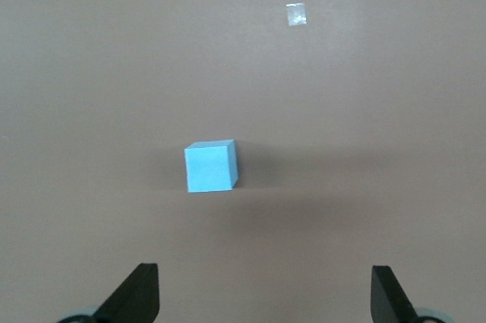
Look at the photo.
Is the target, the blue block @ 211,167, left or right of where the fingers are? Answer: left
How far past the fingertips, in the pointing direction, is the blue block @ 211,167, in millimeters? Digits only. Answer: 322
